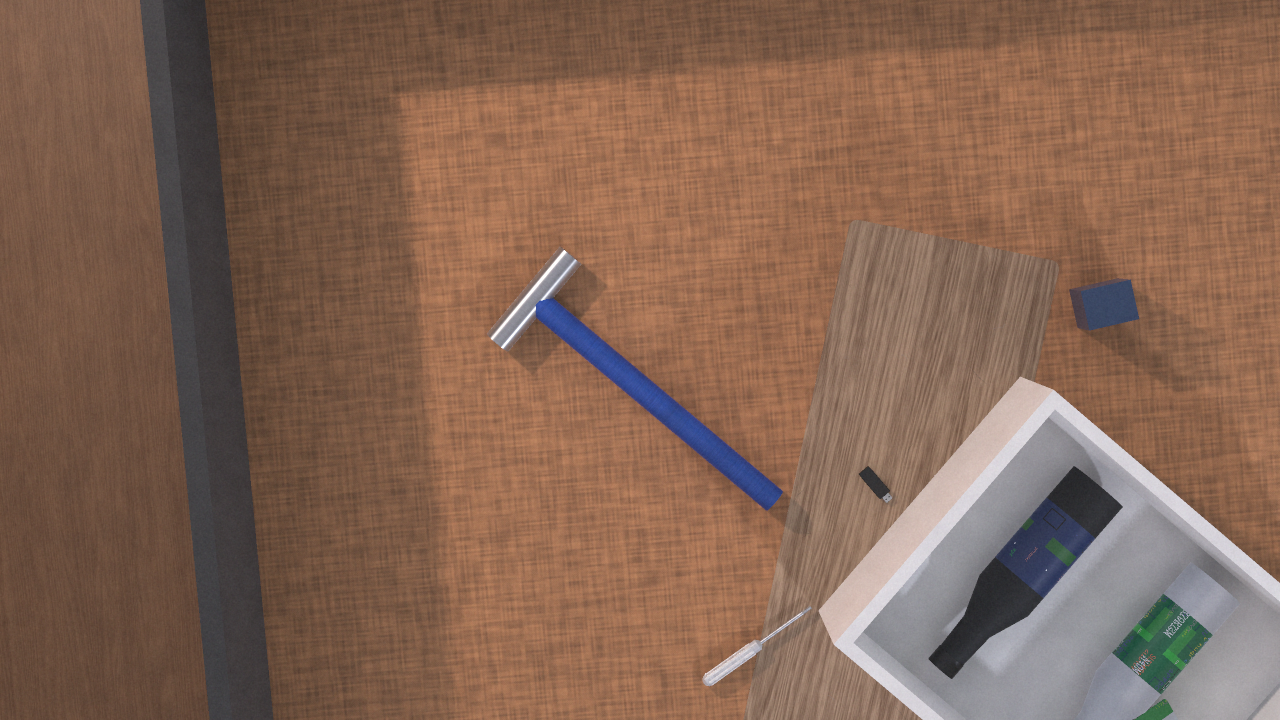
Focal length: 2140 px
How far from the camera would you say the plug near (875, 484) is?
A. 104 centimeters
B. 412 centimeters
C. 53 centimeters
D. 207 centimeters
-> D
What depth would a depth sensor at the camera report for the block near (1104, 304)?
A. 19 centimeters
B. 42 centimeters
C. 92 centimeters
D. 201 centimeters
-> D
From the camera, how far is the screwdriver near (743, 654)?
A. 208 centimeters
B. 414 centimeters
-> A
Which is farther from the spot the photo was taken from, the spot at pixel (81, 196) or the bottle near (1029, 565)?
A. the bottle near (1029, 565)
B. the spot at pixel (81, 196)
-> B
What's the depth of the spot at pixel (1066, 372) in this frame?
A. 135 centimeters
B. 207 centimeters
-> B
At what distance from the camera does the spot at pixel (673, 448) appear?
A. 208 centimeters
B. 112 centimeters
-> A
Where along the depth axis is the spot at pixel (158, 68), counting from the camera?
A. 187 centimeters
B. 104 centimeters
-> A
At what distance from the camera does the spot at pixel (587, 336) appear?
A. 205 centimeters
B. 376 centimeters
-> A
